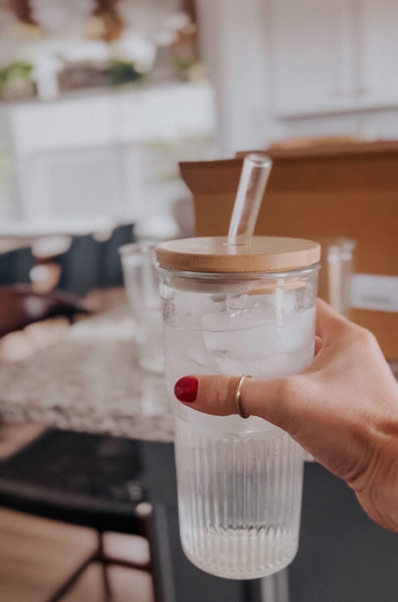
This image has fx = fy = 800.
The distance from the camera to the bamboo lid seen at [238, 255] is thirty-seven centimetres.
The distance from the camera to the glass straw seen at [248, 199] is forty-two centimetres.
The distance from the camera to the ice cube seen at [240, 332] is thirty-nine centimetres.
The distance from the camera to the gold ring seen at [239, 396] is thirty-seven centimetres.
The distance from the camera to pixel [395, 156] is fifty-five centimetres.
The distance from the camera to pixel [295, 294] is thirty-nine centimetres.
